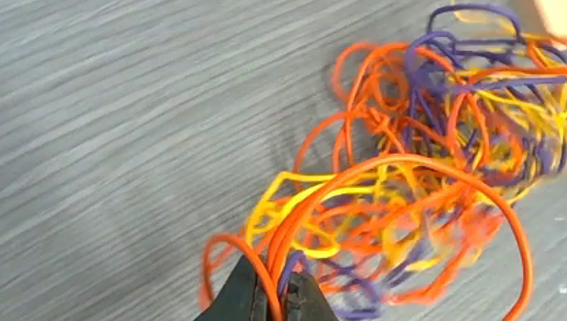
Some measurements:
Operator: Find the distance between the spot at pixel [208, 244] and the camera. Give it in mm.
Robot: 193
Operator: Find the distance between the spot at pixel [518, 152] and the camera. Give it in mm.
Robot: 208
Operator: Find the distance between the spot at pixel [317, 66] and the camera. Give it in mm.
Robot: 229
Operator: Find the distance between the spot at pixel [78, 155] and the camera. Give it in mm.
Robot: 189
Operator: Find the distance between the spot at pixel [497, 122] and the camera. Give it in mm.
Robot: 207
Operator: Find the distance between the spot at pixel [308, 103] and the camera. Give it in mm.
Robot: 226
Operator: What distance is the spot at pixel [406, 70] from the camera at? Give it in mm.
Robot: 222
